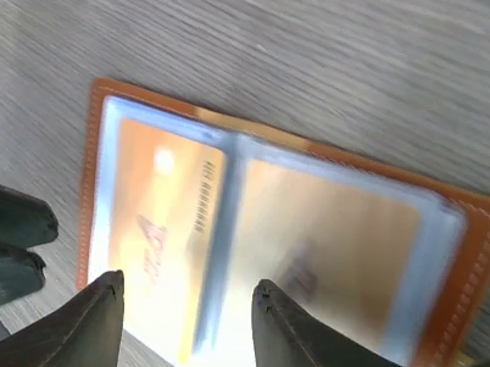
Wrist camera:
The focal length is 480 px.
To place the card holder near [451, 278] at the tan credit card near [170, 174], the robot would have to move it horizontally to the left in the image.
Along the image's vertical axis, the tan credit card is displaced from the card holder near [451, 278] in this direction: up.
